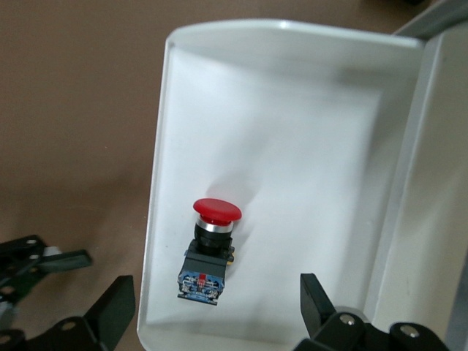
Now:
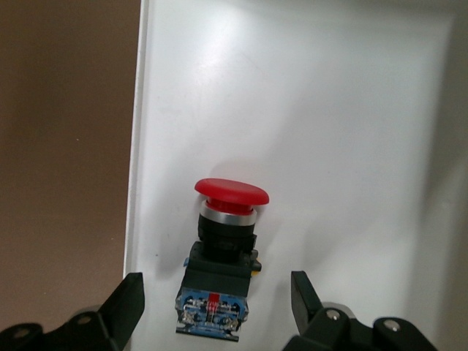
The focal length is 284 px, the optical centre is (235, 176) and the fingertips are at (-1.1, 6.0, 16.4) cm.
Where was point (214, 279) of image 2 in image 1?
[203, 266]
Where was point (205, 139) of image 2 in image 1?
[203, 170]
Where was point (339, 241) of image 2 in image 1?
[292, 243]
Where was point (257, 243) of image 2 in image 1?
[233, 242]
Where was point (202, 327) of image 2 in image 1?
[194, 295]
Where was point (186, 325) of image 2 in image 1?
[184, 292]
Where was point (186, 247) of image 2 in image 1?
[186, 242]
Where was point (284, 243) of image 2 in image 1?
[253, 243]
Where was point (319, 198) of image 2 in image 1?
[279, 213]
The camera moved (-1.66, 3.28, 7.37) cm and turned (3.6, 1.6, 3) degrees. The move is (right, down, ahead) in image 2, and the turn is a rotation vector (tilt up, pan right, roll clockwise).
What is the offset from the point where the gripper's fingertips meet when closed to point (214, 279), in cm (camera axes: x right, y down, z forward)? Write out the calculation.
Match in image 1: (203, 266)
Lens distortion: small
Without the rotation = (203, 266) rotated by (-3.6, -1.6, -3) degrees = (199, 288)
Shift in x = 199 − 214 = -15 px
Pixels from centre = 199 − 235 = -36 px
Depth = (focal length × move right − pixels from centre × move ahead) ÷ shift = (284 × (-1.66) − (-36) × 7.37) ÷ (-15) = (-471.44 − (-265.32)) ÷ (-15) = -206.12 ÷ (-15) = 13.7 cm
Right of the camera = (x − centre x) × depth ÷ focal length = (214 − 235) × 13.7 ÷ 284 = -1.0 cm
Down from the camera = (y − centre y) × depth ÷ focal length = (279 − 176) × 13.7 ÷ 284 = 5.0 cm
Offset = (right, down, depth) − fingertips = (-1.0, 5.0, 13.7) − (-1.1, 6.0, 16.4) = (0.1, -1.0, -2.7) cm
Between the fingers? maybe
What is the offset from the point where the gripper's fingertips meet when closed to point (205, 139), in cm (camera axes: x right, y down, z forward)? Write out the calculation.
Match in image 1: (203, 170)
Lens distortion: small
Without the rotation = (203, 170) rotated by (-3.6, -1.6, -3) degrees = (195, 190)
Shift in y = 190 − 139 = 51 px
Pixels from centre = 190 − 176 = 14 px
Depth = (focal length × move down − pixels from centre × move ahead) ÷ shift = (284 × 3.28 − 14 × 7.37) ÷ 51 = (931.52 − 103.18) ÷ 51 = 828.34 ÷ 51 = 16.2 cm
Right of the camera = (x − centre x) × depth ÷ focal length = (205 − 235) × 16.2 ÷ 284 = -1.7 cm
Down from the camera = (y − centre y) × depth ÷ focal length = (139 − 176) × 16.2 ÷ 284 = -2.1 cm
Offset = (right, down, depth) − fingertips = (-1.7, -2.1, 16.2) − (-1.1, 6.0, 16.4) = (-0.6, -8.1, -0.2) cm
Between the fingers? no
